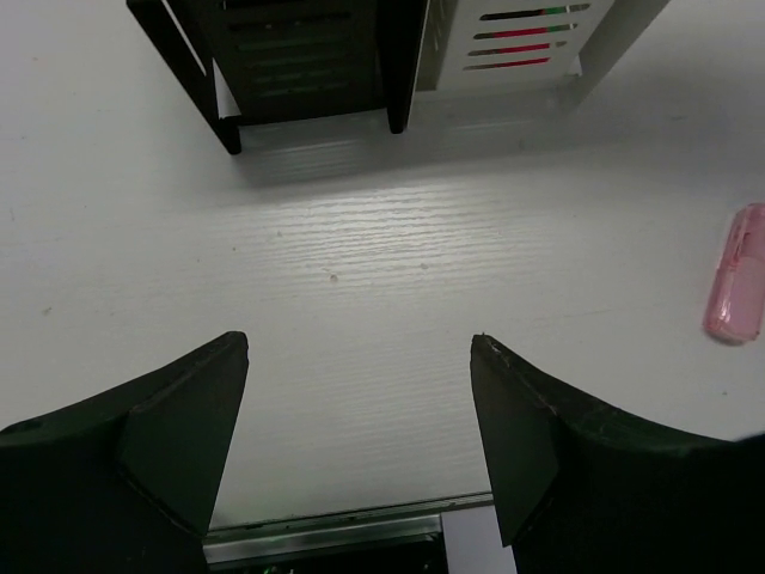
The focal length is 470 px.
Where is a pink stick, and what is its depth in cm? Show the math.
Pixel: (735, 279)
Edges: (727, 341), (761, 204)
Span in the image = sqrt((761 - 727)^2 + (341 - 204)^2) = 141 px
Actual span ≈ 8.7 cm
Depth = focal length * actual span / span in the image = 470 * 8.7 / 141 = 29.0 cm
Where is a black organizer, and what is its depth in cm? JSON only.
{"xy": [300, 72], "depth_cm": 23.3}
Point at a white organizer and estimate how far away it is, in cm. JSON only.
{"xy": [514, 49], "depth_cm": 23.5}
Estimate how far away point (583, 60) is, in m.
0.260
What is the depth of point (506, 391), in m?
0.108
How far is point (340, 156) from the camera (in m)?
0.289
